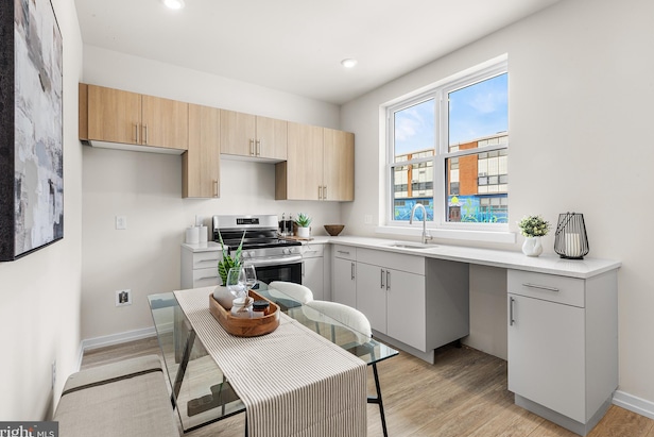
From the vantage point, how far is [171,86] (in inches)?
129

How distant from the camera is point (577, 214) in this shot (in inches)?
89.2

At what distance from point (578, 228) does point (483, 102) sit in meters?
1.37

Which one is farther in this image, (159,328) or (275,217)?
(275,217)

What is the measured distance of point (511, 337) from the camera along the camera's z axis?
82.8 inches

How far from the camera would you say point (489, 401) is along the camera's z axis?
215 centimetres

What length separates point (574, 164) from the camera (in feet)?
7.53

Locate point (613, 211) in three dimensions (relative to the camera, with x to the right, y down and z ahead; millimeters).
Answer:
(1867, -49, 2123)

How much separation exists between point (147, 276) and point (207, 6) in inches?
96.6

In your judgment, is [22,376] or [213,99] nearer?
[22,376]

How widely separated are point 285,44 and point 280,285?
2.15 metres

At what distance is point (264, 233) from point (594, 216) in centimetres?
298

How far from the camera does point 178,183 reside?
3346mm

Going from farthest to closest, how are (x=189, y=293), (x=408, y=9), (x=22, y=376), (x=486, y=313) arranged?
(x=486, y=313), (x=408, y=9), (x=189, y=293), (x=22, y=376)

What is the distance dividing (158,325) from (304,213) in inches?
110

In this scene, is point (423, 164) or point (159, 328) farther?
point (423, 164)

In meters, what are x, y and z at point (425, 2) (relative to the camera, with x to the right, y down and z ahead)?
(0.70, -1.54, 2.32)

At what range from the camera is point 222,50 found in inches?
118

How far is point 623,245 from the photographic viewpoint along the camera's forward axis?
6.82 feet

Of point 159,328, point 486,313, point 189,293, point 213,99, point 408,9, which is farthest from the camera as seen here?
point 213,99

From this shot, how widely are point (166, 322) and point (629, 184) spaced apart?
9.27 feet

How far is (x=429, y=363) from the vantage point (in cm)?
267

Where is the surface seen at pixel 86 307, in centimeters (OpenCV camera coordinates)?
(-217, 80, 290)
